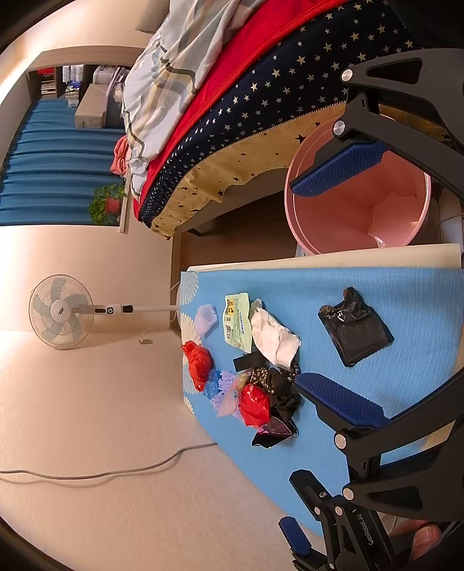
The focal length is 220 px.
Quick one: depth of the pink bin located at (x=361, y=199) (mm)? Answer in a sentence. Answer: The pink bin located at (x=361, y=199) sits about 400 mm away.
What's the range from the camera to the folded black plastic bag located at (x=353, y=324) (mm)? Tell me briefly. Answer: Maybe 210 mm.
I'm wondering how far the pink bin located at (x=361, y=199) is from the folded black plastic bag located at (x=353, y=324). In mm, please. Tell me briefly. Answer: approx 336 mm
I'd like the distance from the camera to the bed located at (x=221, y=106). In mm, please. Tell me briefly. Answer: About 259 mm.
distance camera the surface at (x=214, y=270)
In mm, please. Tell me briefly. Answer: Roughly 474 mm.
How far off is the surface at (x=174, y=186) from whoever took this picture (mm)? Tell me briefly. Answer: Looks like 581 mm.
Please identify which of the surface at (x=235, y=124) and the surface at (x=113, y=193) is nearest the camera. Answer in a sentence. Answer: I'd say the surface at (x=235, y=124).
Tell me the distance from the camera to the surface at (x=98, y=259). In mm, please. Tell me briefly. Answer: 1339 mm, roughly.
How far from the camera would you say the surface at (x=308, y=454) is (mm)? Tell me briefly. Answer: 245 mm, roughly.
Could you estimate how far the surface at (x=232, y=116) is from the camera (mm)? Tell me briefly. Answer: 263 mm or so.
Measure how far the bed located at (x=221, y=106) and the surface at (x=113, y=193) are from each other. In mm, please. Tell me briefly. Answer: ~1801 mm
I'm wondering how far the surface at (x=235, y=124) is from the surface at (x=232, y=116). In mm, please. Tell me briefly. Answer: Around 17 mm, point to point.
